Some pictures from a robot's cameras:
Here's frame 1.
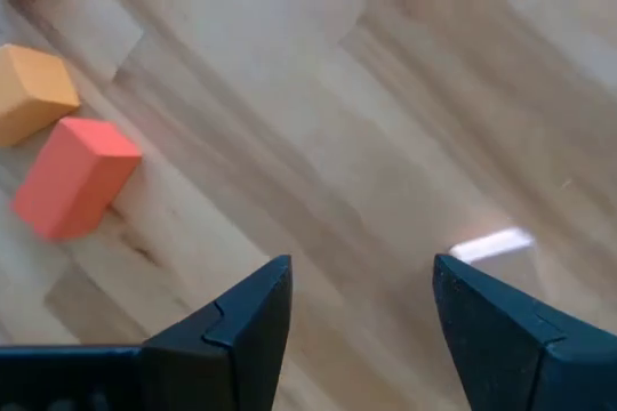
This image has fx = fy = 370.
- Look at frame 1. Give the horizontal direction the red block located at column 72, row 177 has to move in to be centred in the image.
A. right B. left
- A. right
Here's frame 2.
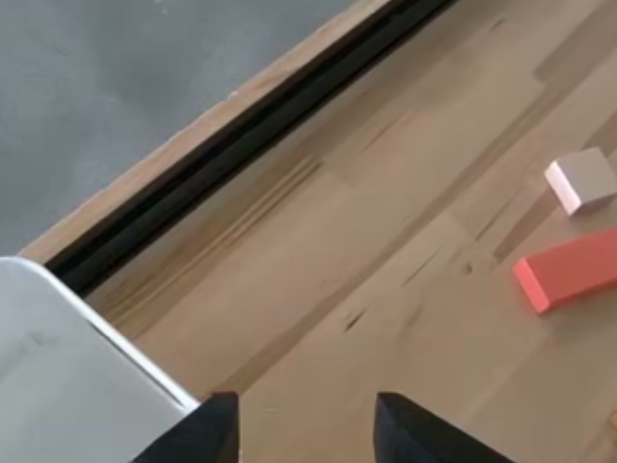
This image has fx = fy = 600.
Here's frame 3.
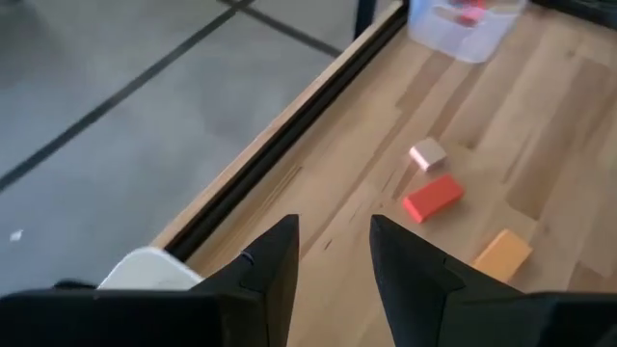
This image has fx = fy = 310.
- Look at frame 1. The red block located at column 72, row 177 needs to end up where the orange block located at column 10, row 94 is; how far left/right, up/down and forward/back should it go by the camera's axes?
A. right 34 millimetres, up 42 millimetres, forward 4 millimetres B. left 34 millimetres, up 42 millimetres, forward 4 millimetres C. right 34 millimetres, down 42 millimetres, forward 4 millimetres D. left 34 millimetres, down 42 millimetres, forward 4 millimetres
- B. left 34 millimetres, up 42 millimetres, forward 4 millimetres
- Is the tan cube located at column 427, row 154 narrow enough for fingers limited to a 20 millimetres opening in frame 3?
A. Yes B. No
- B. No
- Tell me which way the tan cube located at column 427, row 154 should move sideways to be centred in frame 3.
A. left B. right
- A. left
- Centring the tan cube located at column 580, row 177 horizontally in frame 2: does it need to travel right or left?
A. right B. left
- B. left
